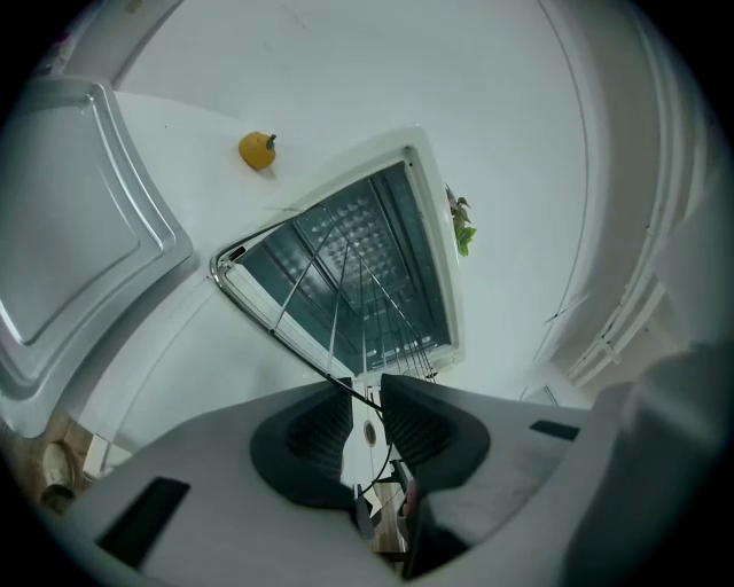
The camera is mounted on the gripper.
I need to know: is the surface at (478, 192) nearer the camera than the surface at (296, 236) is? True or false?
Answer:
False.
between the surface at (406, 389) and the surface at (396, 204) which is further from camera
Answer:
The surface at (396, 204).
Can you see whether the surface at (208, 337) or the surface at (301, 407) is farther from the camera?
Answer:
The surface at (208, 337).
What is the Euclidean distance between the surface at (296, 236) and the surface at (396, 204)?
Answer:
271mm.
For this image, determine the depth of the surface at (242, 317).
Answer:
195mm.
